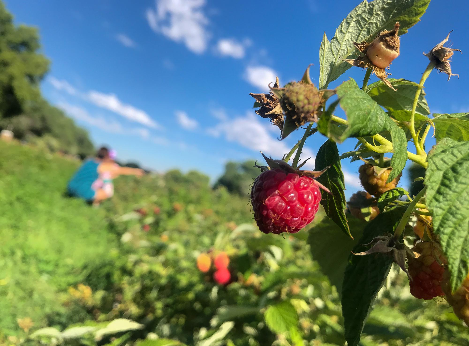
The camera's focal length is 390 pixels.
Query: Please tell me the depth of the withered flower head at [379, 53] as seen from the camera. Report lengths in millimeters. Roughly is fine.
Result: Measured from the camera, the withered flower head at [379, 53] is 113 mm away.
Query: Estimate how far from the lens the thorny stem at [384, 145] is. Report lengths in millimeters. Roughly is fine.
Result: The distance between the lens and the thorny stem at [384, 145] is 116 mm.
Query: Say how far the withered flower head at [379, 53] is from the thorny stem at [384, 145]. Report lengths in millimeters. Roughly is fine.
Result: The distance from the withered flower head at [379, 53] to the thorny stem at [384, 145] is 27 mm.
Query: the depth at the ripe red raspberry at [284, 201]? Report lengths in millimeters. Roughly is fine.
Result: The distance between the camera and the ripe red raspberry at [284, 201] comes out to 121 mm.
